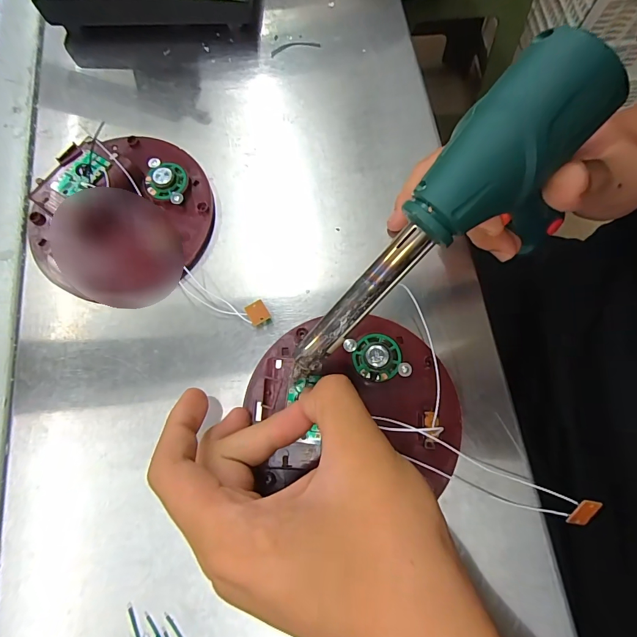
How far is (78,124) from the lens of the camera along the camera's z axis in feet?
0.95

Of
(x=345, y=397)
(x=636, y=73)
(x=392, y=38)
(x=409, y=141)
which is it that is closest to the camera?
(x=345, y=397)

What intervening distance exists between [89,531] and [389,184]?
28.0 centimetres

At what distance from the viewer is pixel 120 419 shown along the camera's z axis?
22.5cm

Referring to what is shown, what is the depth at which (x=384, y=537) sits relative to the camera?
0.429 feet

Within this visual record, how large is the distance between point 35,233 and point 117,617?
0.24 m

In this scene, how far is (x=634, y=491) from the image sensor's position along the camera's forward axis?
23.4cm

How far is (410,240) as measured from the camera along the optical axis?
0.535 feet

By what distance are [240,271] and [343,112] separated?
143 millimetres

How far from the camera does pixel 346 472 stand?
0.476 ft

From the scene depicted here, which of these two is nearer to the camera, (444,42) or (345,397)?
(345,397)

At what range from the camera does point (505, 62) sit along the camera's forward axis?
885 mm

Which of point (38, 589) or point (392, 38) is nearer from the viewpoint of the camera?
point (38, 589)

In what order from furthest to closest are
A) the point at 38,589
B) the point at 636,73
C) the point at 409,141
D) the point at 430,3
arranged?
1. the point at 636,73
2. the point at 430,3
3. the point at 409,141
4. the point at 38,589

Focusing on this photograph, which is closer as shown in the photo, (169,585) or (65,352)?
(169,585)

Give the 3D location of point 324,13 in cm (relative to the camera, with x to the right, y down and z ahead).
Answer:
(0.5, -25.1, 31.0)

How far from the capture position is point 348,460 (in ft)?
0.49

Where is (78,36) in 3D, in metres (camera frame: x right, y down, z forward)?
(-0.200, -0.235, 0.314)

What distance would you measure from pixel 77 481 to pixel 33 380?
0.225ft

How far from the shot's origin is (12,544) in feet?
0.68

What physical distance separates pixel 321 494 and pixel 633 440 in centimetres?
22.7

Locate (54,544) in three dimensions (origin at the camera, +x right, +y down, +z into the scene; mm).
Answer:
(-145, 125, 207)

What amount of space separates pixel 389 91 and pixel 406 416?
9.36 inches
